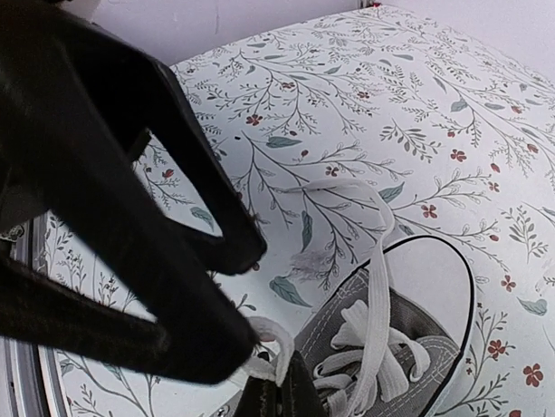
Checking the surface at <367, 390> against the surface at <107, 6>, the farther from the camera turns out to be the surface at <107, 6>.
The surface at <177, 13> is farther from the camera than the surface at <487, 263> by 25.8 cm.
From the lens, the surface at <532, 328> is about 14.9 cm away.
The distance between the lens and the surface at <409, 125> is 28.2 cm.
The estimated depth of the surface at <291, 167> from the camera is 26.3 cm.
